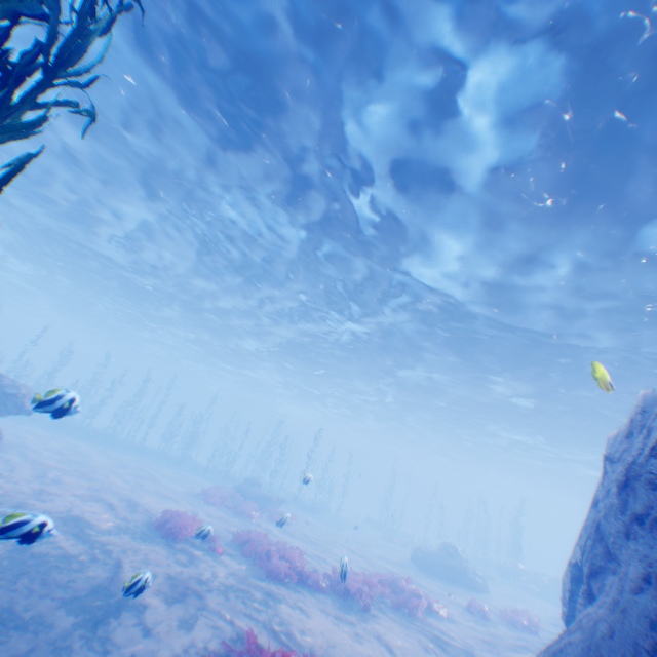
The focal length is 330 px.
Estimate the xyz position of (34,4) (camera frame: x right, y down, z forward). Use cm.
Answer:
(-264, -291, 295)

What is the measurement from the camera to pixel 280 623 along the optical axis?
8055 mm

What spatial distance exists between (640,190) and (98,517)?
1898 centimetres

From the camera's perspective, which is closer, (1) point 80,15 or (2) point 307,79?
(1) point 80,15

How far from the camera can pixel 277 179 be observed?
12500 millimetres

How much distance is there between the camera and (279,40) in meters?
8.37

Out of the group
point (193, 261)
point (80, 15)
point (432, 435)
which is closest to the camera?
point (80, 15)

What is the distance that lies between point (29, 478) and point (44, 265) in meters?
26.7

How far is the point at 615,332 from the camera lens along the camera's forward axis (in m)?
14.2

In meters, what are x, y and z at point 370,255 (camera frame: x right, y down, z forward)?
(1.87, -3.30, 14.78)

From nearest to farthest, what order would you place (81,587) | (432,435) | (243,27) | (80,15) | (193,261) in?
(80,15) → (81,587) → (243,27) → (193,261) → (432,435)

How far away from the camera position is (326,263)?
16375mm

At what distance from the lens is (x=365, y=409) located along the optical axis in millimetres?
42406

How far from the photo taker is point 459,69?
305 inches

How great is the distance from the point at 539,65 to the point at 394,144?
3.74m

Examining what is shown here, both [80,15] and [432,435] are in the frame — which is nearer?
[80,15]

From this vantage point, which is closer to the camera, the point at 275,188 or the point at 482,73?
the point at 482,73

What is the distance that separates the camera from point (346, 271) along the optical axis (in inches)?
649

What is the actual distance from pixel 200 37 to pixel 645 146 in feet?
38.3

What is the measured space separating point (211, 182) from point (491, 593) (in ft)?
99.4

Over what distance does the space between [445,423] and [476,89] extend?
1347 inches

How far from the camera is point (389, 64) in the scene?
8086mm

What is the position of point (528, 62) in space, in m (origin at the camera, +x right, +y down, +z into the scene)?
(4.40, -5.87, 7.24)
